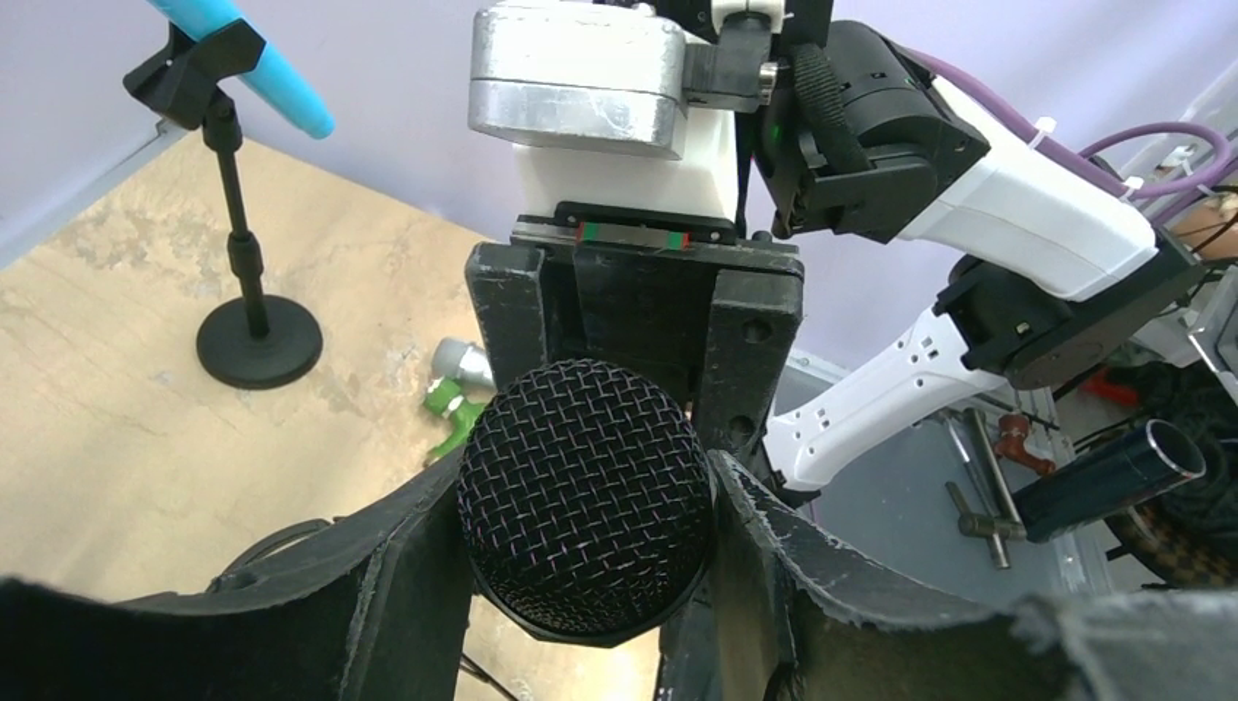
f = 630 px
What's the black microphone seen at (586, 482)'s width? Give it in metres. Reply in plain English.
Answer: Just about 0.046 m.
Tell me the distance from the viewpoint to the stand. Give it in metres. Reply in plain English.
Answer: It's roughly 0.611 m from the lens.
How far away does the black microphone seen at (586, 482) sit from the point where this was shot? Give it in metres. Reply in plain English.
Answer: 0.112 m, roughly.
